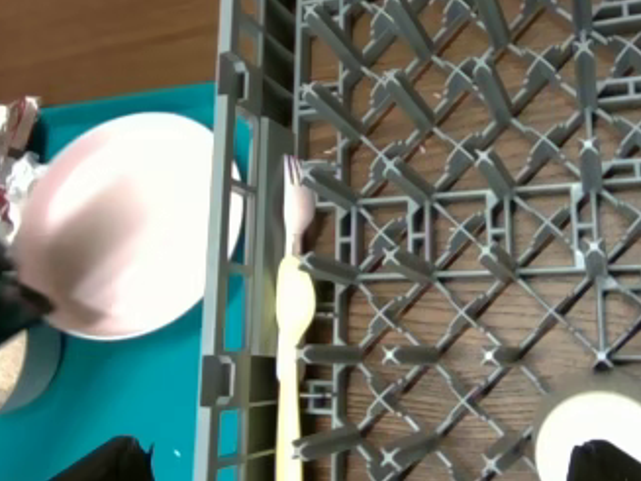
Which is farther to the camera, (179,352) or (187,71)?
(187,71)

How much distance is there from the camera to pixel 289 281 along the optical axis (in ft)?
1.346

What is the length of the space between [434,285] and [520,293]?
0.179 ft

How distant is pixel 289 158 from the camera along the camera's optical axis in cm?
44.9

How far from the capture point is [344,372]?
42.7 centimetres

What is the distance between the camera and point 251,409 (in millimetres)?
400

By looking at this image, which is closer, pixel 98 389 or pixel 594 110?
pixel 594 110

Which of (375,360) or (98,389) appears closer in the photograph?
(375,360)

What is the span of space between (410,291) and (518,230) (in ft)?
0.260

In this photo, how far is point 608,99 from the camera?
1.257 feet

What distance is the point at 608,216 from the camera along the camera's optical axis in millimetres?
376

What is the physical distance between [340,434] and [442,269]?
0.406ft

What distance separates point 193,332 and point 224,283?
12.8 cm

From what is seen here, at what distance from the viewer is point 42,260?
51.6 centimetres

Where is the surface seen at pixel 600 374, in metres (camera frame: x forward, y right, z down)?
(0.332, 0.151, 0.072)

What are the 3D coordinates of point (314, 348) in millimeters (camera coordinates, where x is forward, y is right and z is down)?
(394, -3, 67)

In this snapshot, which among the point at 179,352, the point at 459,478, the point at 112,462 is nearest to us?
the point at 112,462

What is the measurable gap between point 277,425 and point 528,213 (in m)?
0.210

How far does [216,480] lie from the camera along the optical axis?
0.397 meters

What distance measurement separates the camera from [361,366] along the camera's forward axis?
1.369 ft

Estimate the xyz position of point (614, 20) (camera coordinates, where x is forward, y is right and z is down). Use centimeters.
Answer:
(38.7, 18.5, -13.8)

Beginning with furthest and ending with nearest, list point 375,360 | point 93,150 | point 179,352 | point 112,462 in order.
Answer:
point 93,150 > point 179,352 > point 375,360 > point 112,462
